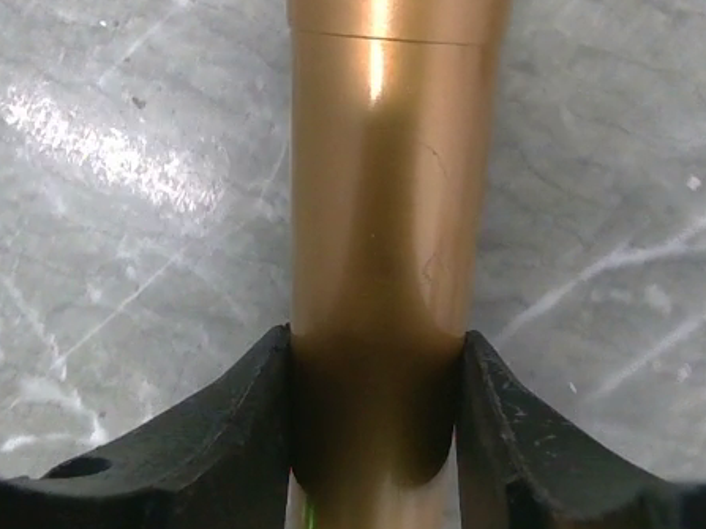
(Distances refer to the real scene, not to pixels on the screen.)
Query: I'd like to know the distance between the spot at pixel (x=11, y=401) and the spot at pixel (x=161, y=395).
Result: Roughly 3.4 cm.
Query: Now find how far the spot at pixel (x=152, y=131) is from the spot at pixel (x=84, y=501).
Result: It's about 10.8 cm.
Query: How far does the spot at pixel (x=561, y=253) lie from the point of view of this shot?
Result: Depth: 15.6 cm.
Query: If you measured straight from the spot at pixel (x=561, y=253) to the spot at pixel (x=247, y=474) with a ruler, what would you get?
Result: I'd say 9.6 cm.
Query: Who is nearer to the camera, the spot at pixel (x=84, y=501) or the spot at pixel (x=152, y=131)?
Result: That's the spot at pixel (x=84, y=501).
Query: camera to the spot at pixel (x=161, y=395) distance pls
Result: Roughly 16.5 cm.
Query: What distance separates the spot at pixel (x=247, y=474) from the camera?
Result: Around 9.0 cm.
